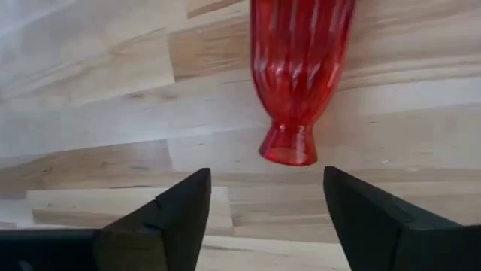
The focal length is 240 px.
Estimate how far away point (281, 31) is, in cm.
11.8
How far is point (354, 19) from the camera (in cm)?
14.5
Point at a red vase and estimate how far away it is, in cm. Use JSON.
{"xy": [299, 27], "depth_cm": 11.4}
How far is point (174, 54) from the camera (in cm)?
19.3
